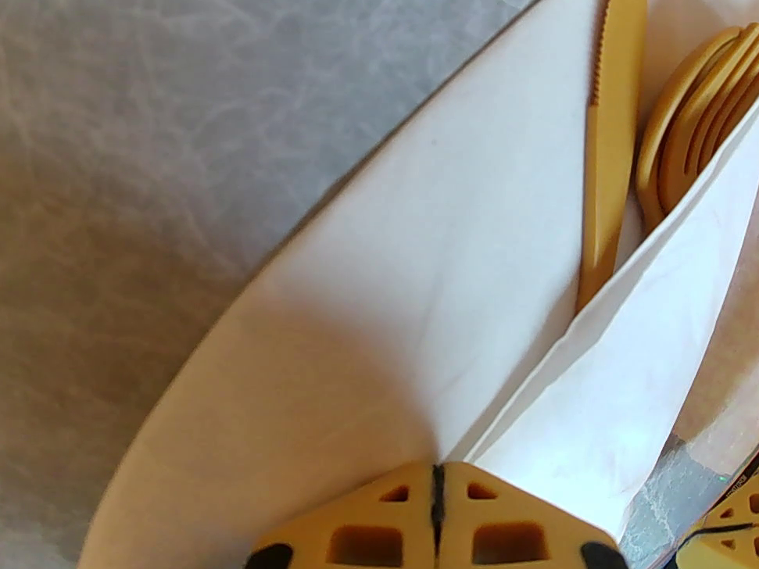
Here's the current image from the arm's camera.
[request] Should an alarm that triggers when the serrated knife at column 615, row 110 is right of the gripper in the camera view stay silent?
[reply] no
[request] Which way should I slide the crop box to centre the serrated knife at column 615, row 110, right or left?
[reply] right
